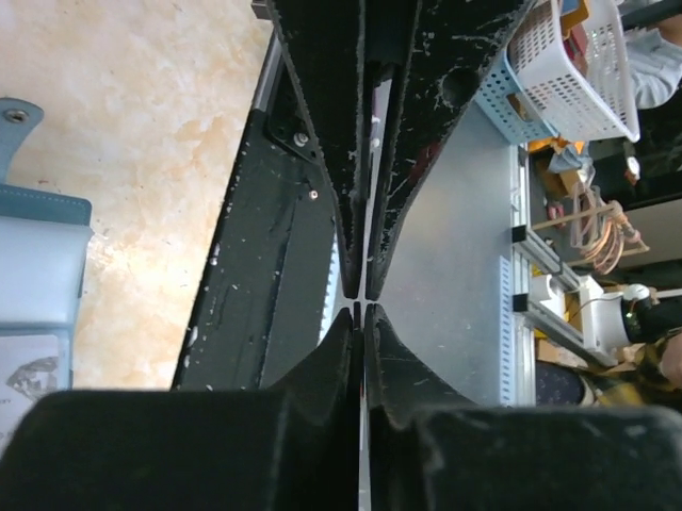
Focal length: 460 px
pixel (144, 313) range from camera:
31.2 cm
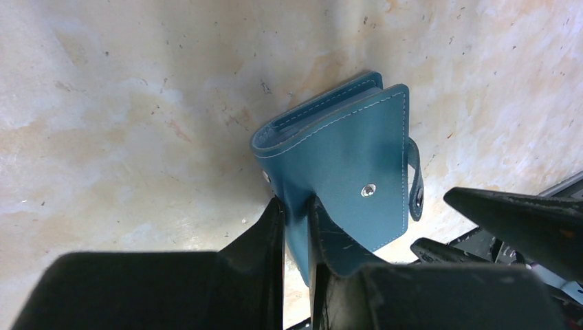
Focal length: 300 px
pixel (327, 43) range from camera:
12.8 cm
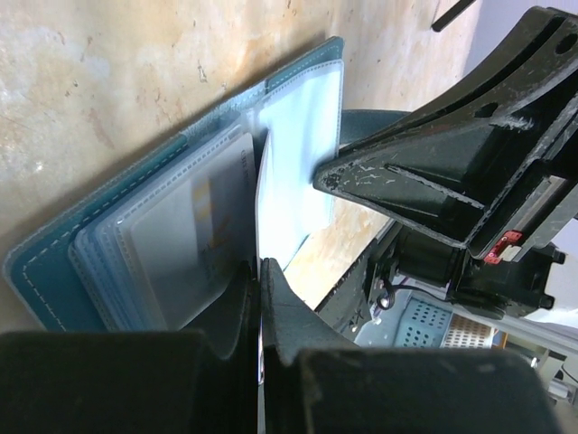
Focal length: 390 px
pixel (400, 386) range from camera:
3.2 cm
